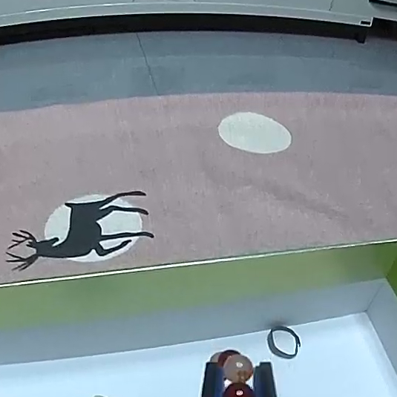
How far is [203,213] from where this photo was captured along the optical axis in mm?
353

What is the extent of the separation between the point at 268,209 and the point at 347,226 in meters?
0.066

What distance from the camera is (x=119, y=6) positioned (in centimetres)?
162.3

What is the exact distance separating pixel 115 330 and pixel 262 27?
6.060ft

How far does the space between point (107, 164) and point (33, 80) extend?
118.8 cm

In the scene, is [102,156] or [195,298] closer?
[195,298]

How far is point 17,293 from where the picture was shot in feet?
0.656

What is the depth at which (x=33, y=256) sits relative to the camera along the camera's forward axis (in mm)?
307

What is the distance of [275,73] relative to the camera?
1.590 metres

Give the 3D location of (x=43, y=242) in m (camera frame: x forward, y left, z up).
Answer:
(0.317, 0.113, -0.030)

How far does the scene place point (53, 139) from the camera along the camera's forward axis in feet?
1.334

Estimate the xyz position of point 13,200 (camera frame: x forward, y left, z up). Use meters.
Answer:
(0.346, 0.148, 0.001)

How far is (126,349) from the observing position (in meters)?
0.252

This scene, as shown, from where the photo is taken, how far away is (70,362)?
0.801ft

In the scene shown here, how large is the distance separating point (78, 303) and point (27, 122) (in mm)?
263

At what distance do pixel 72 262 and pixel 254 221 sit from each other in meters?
0.141

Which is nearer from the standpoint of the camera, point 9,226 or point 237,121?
point 9,226

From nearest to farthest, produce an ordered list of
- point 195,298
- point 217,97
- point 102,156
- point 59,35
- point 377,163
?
point 195,298
point 102,156
point 377,163
point 217,97
point 59,35

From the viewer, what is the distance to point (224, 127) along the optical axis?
1.471ft

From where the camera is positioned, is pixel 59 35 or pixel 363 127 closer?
pixel 363 127

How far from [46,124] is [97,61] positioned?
1.212m

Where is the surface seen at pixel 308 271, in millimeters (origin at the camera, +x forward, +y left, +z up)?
(240, -59, -39)

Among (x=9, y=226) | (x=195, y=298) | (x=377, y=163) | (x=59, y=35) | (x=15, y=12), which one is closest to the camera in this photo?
(x=195, y=298)
